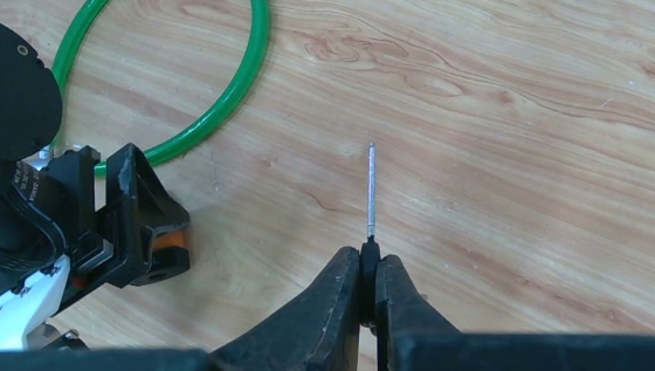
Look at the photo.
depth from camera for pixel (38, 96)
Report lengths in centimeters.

22.1 cm

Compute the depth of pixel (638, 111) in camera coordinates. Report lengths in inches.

12.2 in

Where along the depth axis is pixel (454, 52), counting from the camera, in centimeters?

36.2 cm

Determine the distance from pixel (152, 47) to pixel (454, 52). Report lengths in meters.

0.257 m

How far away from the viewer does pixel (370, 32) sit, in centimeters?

38.8 cm

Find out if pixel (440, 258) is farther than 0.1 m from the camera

yes

